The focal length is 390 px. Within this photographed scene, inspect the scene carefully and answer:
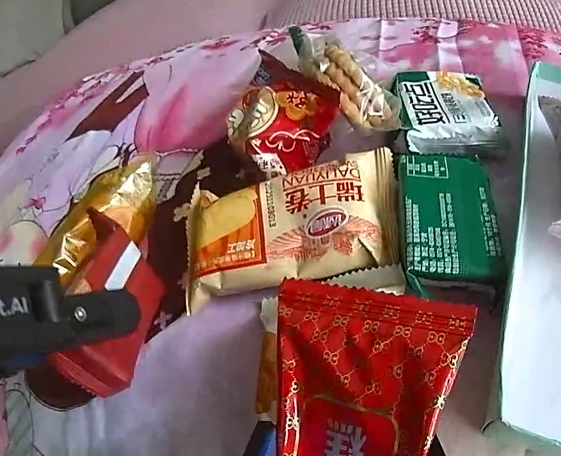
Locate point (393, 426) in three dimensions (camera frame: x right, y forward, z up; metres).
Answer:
(0.030, 0.092, -0.052)

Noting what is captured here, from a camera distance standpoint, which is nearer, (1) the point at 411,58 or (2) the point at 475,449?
(2) the point at 475,449

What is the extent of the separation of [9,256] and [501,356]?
0.344 meters

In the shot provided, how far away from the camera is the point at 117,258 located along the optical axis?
0.166 meters

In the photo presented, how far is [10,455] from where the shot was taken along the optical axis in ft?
0.564

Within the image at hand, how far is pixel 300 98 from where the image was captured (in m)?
0.181

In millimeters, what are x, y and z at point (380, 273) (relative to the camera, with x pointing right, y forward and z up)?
(40, 153, -18)

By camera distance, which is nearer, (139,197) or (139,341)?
(139,341)

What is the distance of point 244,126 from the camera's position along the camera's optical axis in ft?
0.628

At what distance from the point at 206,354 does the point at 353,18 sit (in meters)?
0.380

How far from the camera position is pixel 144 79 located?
0.384 metres

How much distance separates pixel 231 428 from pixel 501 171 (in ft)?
0.618

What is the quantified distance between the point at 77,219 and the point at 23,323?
0.397 feet

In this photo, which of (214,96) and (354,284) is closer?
(354,284)

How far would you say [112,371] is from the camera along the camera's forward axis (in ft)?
0.470

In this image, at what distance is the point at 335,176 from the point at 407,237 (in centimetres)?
4.4

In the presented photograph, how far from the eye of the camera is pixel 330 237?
0.527 ft

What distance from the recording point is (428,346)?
3.75 inches

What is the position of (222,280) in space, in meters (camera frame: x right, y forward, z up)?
(-0.025, 0.172, -0.022)

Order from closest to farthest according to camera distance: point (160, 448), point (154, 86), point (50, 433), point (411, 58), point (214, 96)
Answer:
point (160, 448), point (50, 433), point (411, 58), point (214, 96), point (154, 86)

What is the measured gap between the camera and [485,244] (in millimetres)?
139

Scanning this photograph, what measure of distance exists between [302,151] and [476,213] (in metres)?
0.091

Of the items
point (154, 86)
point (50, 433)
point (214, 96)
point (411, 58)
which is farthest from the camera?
point (154, 86)
